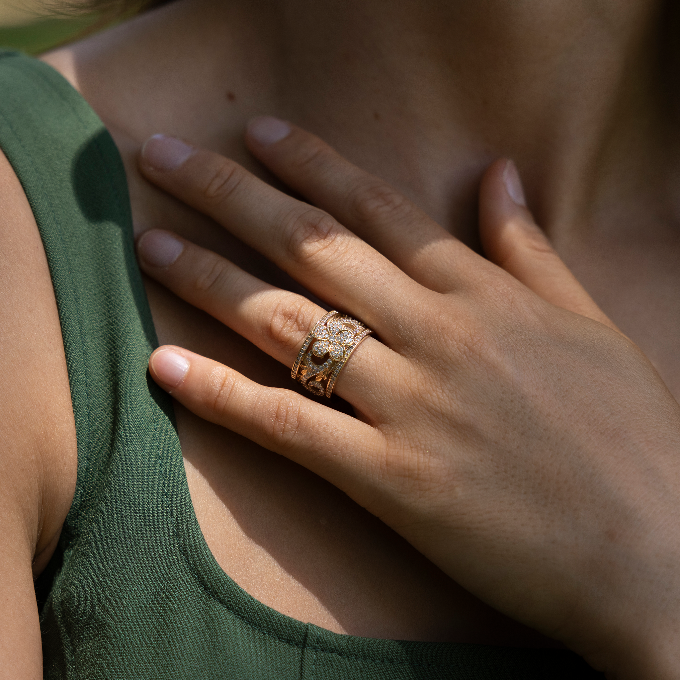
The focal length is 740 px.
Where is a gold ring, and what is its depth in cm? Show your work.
Position in the image: (327, 351)
Endpoints: (304, 386), (349, 317)
Size in the image = √((349 − 304)² + (386 − 317)²) = 82 px
Actual size ≈ 1.9 cm
Distance = focal length × actual size / size in the image = 740 × 1.9 / 82 = 17.1 cm
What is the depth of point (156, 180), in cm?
18.3
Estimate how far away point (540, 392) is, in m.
0.168
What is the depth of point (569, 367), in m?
0.171
